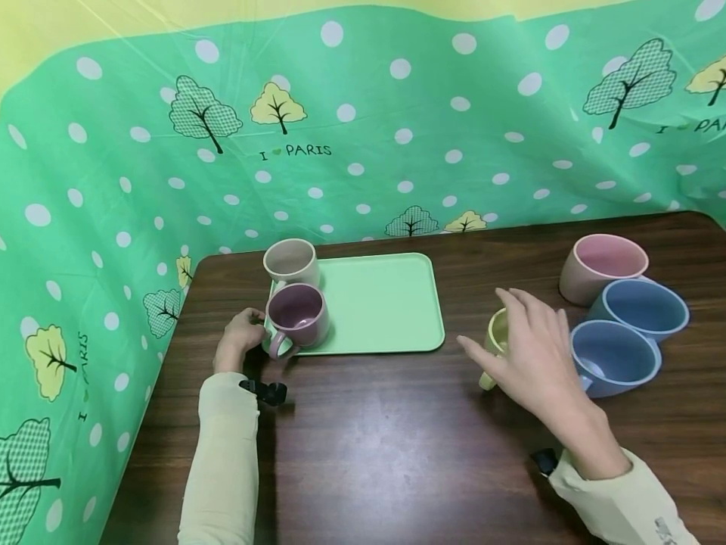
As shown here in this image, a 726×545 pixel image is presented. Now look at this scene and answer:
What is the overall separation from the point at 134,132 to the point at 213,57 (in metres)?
0.182

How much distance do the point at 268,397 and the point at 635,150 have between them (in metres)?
0.685

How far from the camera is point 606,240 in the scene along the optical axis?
1.743 ft

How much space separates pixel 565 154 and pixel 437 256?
0.855ft

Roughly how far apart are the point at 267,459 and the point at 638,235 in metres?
0.763

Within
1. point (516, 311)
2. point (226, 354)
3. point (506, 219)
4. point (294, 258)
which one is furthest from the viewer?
point (506, 219)

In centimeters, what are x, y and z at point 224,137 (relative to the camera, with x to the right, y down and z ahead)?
(-20.8, -22.5, 51.4)

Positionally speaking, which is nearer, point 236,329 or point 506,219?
point 236,329

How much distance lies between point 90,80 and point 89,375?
40.7 centimetres

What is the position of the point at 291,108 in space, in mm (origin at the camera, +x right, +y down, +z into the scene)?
(-100, -253, 485)

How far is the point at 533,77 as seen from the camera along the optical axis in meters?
0.416

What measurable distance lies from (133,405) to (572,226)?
2.750 feet

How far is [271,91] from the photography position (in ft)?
1.534

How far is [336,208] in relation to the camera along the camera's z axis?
662mm

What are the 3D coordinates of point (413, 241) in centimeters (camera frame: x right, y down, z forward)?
(10.1, -7.0, 72.8)

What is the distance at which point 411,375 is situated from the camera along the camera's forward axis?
21.67 inches

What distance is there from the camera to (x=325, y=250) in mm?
750

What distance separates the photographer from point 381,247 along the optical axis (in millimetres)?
725

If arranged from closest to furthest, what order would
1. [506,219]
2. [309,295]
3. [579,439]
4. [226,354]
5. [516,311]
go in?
[579,439] → [516,311] → [226,354] → [309,295] → [506,219]

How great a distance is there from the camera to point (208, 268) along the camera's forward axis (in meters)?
0.742

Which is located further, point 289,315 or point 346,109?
point 289,315

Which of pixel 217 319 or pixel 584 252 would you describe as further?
pixel 217 319

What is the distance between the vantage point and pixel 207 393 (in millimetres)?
427
